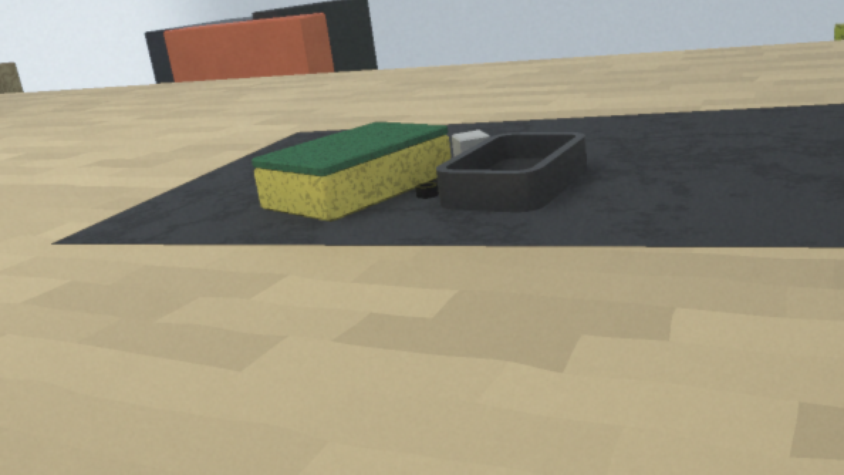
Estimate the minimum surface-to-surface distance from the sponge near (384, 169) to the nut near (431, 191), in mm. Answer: 11 millimeters
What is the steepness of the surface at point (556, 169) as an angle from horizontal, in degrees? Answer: 89 degrees
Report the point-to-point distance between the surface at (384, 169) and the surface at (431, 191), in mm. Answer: 31 millimeters
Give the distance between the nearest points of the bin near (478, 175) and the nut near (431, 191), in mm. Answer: 9 millimeters
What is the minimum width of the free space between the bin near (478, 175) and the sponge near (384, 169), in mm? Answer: 24 millimeters
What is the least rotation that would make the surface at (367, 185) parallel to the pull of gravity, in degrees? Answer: 0 degrees
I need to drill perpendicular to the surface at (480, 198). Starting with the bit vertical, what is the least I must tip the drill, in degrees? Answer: 90 degrees
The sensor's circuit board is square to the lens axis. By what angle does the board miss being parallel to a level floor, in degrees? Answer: 71 degrees
